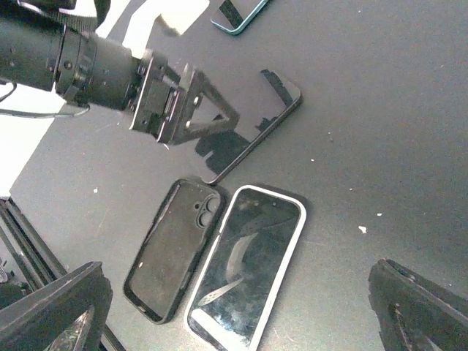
To line the gripper up with the white-rimmed case at pixel (245, 266), it needs to move 0.008 metres right.
Of the teal-edged phone at pixel (238, 14) and the empty black phone case at pixel (175, 248), the one closer to the gripper's fingertips is the empty black phone case.
The arm's lateral step to align the jaws with the bare phone at pixel (256, 121) is 0.022 metres right.
Counting only the direction the gripper points, the white-rimmed case at pixel (245, 266) is ahead of the jaw tips by 0.137 metres.
Looking down the gripper's axis, the fingertips are behind the bare phone at pixel (256, 121) by 0.253 metres.
